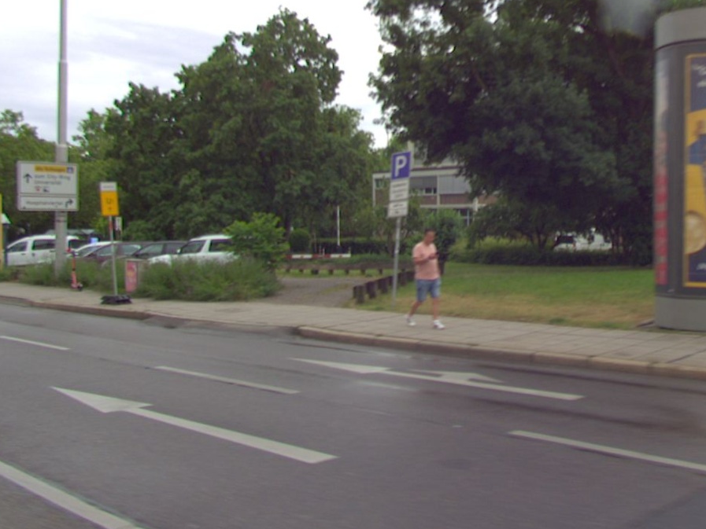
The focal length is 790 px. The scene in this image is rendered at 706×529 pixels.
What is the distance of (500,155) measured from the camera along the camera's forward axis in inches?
908

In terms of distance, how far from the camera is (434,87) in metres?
23.1

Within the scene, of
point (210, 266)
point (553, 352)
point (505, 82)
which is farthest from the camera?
point (505, 82)

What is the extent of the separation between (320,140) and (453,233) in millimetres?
18300

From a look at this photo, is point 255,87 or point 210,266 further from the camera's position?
point 255,87

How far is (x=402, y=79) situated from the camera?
26.2 m

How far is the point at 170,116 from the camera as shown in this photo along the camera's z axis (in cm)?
6569

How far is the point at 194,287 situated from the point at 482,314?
369 inches

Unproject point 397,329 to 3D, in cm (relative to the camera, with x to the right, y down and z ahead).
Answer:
(76, 107, 1333)

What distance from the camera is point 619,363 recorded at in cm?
944

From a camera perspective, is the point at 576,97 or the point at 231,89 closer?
the point at 576,97

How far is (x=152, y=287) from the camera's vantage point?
22.8m

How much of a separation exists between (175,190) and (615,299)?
5131 centimetres

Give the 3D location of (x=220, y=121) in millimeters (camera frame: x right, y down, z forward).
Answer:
(-9482, -10221, 58620)

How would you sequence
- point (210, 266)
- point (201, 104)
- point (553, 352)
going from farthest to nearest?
point (201, 104)
point (210, 266)
point (553, 352)

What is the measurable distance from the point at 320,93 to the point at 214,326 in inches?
1895

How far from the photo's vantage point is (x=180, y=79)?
65.7 m

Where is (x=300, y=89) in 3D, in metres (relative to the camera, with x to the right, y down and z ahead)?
(-3.89, -13.01, 60.23)

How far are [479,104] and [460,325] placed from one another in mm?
14993

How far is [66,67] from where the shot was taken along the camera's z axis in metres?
28.7

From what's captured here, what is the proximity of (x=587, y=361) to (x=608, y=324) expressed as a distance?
2.74m

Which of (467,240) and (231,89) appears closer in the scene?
(467,240)

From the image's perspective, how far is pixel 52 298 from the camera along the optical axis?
24260mm
